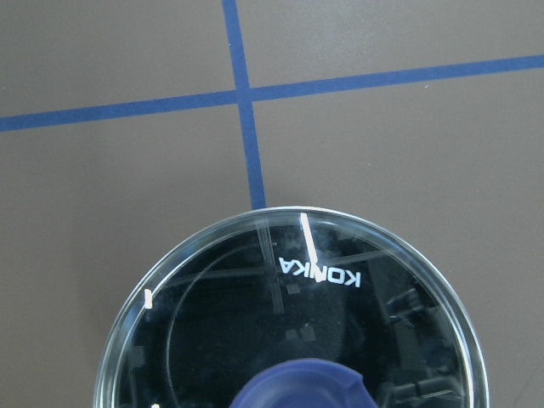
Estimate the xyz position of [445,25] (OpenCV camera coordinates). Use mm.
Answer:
(129, -135, 293)

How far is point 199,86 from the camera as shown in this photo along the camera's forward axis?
11.01 inches

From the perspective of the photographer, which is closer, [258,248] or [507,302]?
[258,248]

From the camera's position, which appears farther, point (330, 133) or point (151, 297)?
point (330, 133)

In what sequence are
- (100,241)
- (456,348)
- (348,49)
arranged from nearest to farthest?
(456,348) < (100,241) < (348,49)

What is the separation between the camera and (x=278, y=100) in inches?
11.08

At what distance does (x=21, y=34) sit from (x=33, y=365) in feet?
0.747

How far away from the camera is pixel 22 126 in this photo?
0.888ft

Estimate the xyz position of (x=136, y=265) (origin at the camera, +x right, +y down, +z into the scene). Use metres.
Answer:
(-0.091, 0.040, 0.265)

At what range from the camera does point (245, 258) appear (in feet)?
0.702

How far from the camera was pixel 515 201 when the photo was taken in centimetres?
28.2

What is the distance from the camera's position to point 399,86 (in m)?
0.287

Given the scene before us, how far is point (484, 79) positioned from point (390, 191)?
0.111 meters

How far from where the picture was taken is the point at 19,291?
260mm

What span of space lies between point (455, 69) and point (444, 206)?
0.337 ft

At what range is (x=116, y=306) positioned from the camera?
0.262 meters

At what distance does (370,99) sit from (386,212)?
0.082m

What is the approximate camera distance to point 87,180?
269mm

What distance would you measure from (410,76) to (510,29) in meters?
0.087

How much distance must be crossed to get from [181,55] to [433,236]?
220 millimetres

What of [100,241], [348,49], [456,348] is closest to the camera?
[456,348]

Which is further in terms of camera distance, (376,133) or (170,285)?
(376,133)

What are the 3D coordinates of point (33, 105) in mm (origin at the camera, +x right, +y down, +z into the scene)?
(-165, -69, 272)
